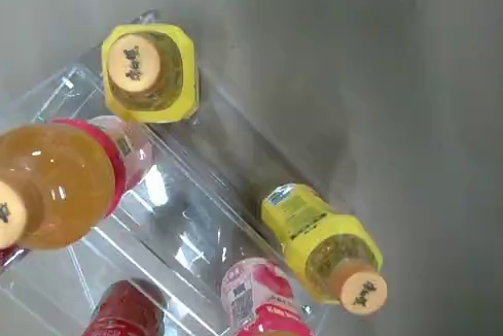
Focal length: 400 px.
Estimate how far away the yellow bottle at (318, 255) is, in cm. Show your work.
Real size: about 5.7 cm
Edges: (295, 273), (360, 224)
Size in the image = sqrt((360 - 295)^2 + (273 - 224)^2) = 81 px
Depth = focal length * real size / size in the image = 400 * 5.7 / 81 = 28.1 cm
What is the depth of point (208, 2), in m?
0.392
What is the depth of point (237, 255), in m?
0.461
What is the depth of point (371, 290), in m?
0.239
